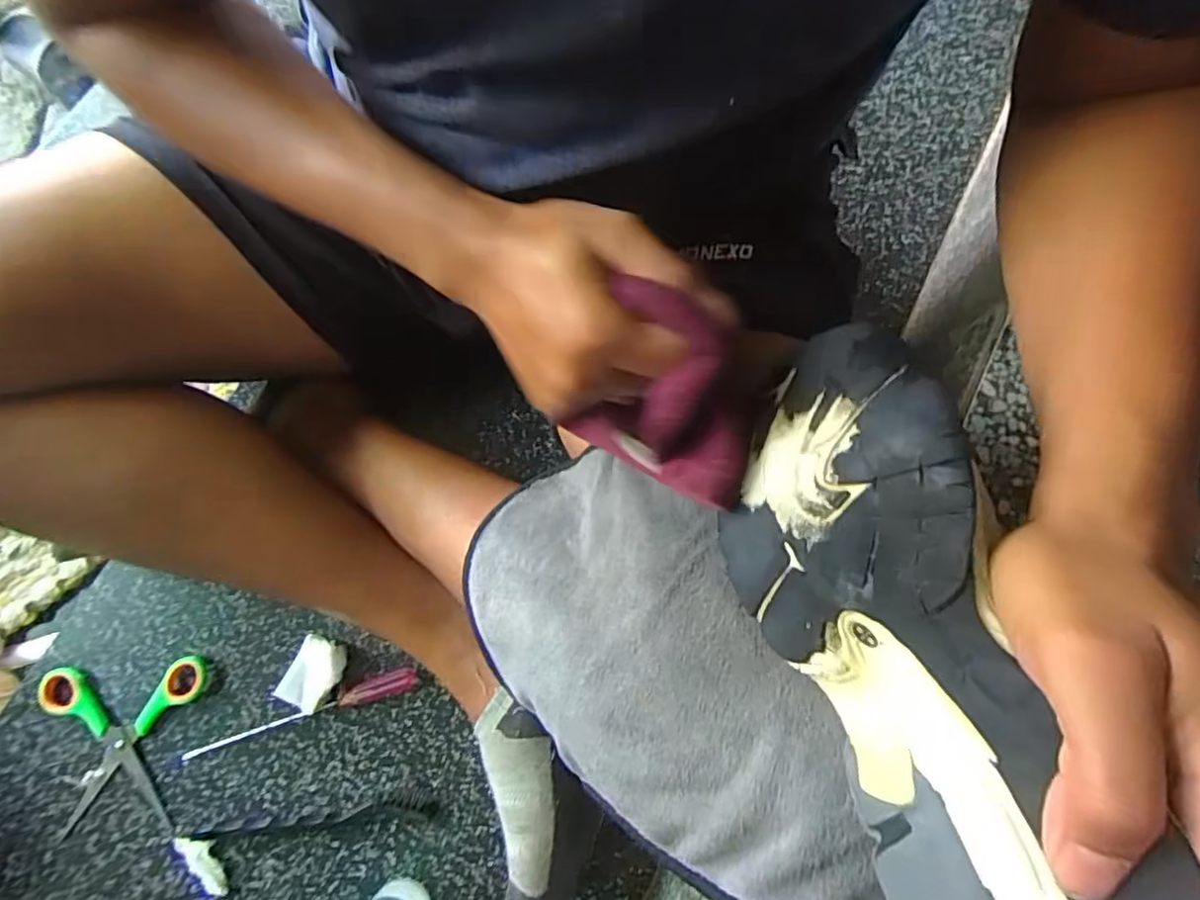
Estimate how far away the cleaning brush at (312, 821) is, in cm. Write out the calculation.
Edge pixels: (184, 835), (439, 806)
Real size parallel to the image plane ≈ 18.8 cm
Apparent size = √((439 - 184)² + (835 - 806)²) = 257 px
Focal length ≈ 620 px
Distance = focal length × real size / apparent size = 620 × 18.8 / 257 = 45.4 cm
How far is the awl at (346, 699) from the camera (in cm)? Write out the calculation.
Edge pixels: (183, 753), (420, 678)
Real size parallel to the image plane ≈ 19.0 cm
Apparent size = √((420 - 183)² + (753 - 678)²) = 249 px
Distance = focal length × real size / apparent size = 620 × 19.0 / 249 = 47.3 cm
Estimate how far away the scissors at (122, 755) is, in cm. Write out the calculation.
Edge pixels: (175, 661), (174, 835)
Real size parallel to the image plane ≈ 13.2 cm
Apparent size = √((175 - 174)² + (835 - 661)²) = 174 px
Distance = focal length × real size / apparent size = 620 × 13.2 / 174 = 47.0 cm
